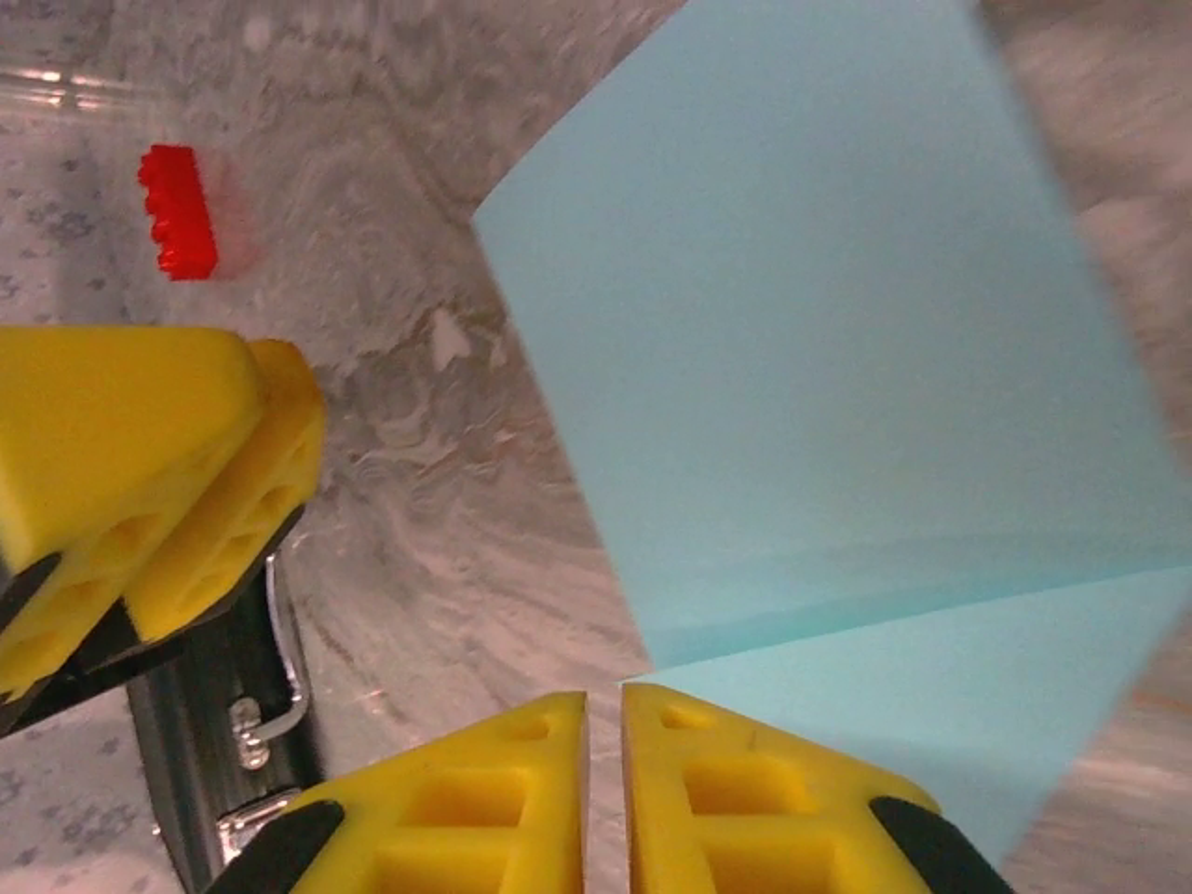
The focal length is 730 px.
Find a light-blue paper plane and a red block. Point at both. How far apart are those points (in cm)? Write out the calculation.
Light-blue paper plane: at (846, 390), depth ≈ 11.9 cm
Red block: at (176, 203), depth ≈ 37.8 cm
Difference across the image ≈ 28.8 cm
Depth difference = 37.8 − 11.9 = 25.9 cm
Total distance = √(difference across the image² + depth difference²) = √(28.8² + 25.9²) = 38.7 cm
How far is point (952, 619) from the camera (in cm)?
11.2
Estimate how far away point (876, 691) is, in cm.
12.4
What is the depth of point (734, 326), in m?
0.134
